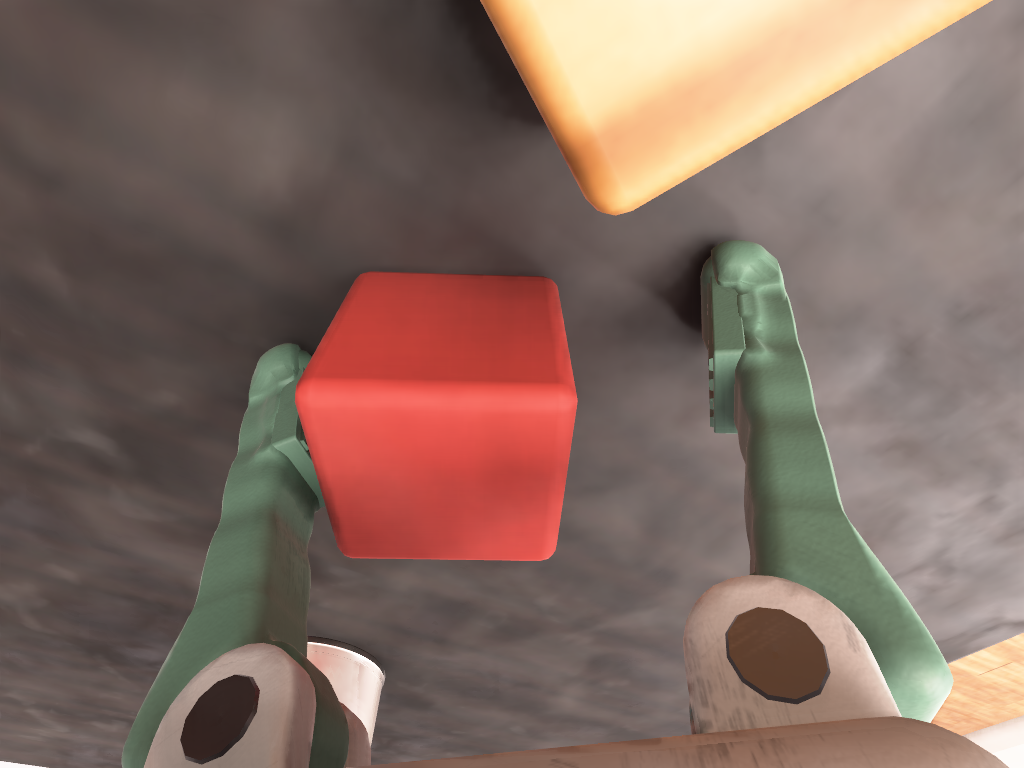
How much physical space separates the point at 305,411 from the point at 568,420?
0.05 m

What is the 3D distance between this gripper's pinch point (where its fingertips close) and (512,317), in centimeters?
3.1

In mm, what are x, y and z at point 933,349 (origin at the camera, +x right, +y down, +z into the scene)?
(117, -10, 138)

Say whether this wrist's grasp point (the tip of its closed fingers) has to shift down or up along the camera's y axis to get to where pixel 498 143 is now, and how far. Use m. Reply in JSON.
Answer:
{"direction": "up", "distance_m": 0.039}

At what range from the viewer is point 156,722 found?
0.211ft

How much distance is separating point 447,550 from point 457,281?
0.201 feet

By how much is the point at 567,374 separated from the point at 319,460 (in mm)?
49

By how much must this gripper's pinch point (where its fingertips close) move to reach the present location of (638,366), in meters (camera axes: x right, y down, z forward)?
(0.037, 0.007, 0.006)

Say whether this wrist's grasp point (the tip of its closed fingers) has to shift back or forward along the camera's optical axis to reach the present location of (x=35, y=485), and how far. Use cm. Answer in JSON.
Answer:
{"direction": "forward", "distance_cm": 3.4}

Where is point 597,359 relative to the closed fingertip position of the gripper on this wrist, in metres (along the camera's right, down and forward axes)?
(0.026, 0.005, 0.005)

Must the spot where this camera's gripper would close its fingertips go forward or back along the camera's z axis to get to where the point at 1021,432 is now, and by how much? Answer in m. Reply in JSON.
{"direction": "forward", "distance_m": 0.022}

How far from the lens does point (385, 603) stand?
0.710ft

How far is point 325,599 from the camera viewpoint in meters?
0.21

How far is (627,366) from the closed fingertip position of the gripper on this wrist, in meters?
0.04

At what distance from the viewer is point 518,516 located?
0.337 feet

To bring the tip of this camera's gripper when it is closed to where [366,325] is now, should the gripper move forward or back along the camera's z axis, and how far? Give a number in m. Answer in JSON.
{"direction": "back", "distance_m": 0.035}

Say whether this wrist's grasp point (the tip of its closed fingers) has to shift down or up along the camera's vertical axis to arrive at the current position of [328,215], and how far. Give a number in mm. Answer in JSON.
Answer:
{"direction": "up", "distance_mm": 27}

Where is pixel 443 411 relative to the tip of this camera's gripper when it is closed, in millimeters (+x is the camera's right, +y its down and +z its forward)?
(-10, 17, -50)

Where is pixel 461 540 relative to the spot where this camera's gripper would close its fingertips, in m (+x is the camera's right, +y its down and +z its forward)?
(-0.009, 0.046, -0.028)

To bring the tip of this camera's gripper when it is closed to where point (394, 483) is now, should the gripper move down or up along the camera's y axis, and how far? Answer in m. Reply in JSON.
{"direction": "down", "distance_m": 0.031}
